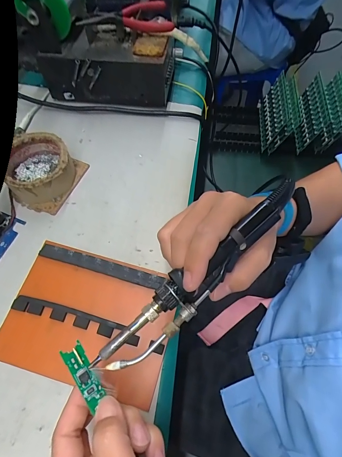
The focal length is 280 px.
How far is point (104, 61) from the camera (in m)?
0.368
